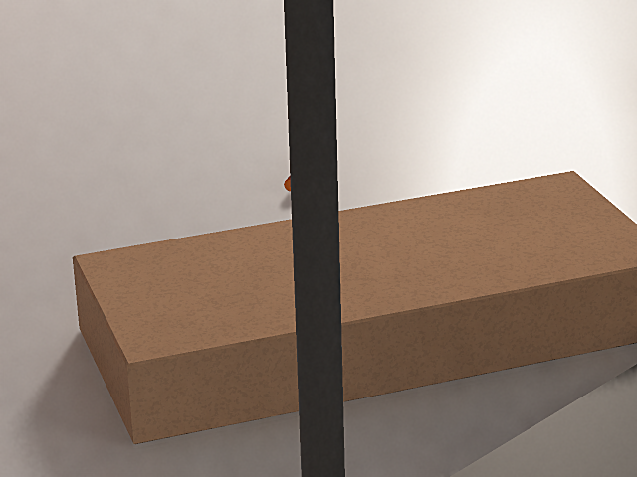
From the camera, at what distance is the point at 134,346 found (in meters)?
0.62

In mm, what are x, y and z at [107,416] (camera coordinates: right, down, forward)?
(-74, 63, 638)

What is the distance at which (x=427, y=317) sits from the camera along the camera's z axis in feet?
2.09

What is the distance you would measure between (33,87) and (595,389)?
40.9 centimetres

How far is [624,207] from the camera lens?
0.78 metres

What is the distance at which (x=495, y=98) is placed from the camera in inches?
35.28

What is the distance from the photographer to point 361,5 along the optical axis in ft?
3.38

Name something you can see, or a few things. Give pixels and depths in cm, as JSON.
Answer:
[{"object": "box", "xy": [401, 302], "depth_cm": 64.0}]

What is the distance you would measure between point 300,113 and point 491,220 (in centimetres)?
23.7

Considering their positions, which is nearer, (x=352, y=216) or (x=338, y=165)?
(x=352, y=216)

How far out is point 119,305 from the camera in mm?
644

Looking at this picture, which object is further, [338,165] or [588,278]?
[338,165]

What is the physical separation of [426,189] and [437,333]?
17.0 centimetres

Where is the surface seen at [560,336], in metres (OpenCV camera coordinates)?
(0.088, 0.036, 0.661)

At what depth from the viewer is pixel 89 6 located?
3.412ft

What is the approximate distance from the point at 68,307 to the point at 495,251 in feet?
0.56

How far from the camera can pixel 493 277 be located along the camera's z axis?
0.66 meters

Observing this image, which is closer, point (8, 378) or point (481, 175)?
point (8, 378)
